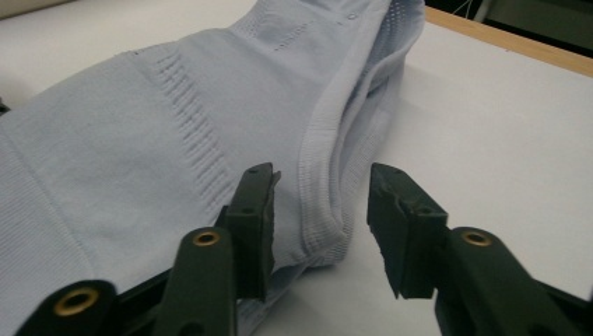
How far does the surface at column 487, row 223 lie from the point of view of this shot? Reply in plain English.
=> The surface at column 487, row 223 is at a depth of 17.1 cm.
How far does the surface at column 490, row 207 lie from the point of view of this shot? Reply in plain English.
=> The surface at column 490, row 207 is at a depth of 17.9 cm.
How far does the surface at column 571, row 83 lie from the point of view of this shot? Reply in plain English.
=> The surface at column 571, row 83 is at a depth of 27.4 cm.
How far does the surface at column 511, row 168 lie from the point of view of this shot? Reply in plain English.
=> The surface at column 511, row 168 is at a depth of 20.0 cm.
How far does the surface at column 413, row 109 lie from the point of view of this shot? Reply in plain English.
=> The surface at column 413, row 109 is at a depth of 23.5 cm.
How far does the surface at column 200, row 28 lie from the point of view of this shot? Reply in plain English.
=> The surface at column 200, row 28 is at a depth of 29.8 cm.
